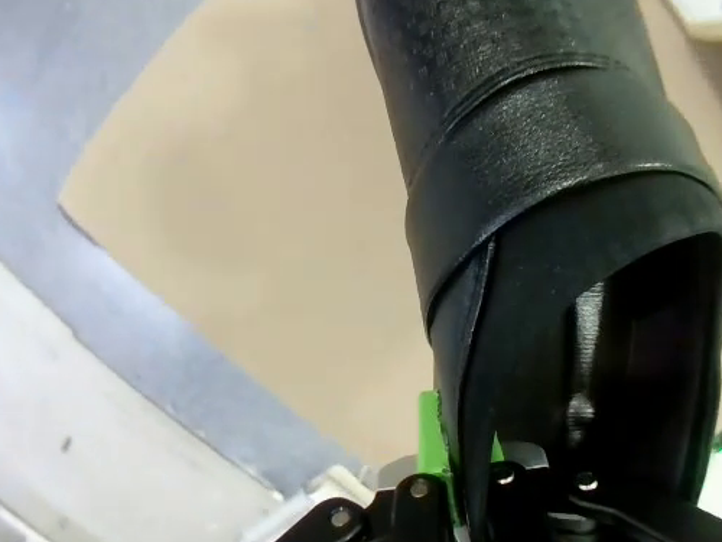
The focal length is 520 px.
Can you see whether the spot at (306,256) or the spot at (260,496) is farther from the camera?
I think the spot at (260,496).
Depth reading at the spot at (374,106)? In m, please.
About 0.328 m from the camera.
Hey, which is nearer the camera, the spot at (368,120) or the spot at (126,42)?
the spot at (368,120)
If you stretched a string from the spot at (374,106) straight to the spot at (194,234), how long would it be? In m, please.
It comes to 0.153 m.
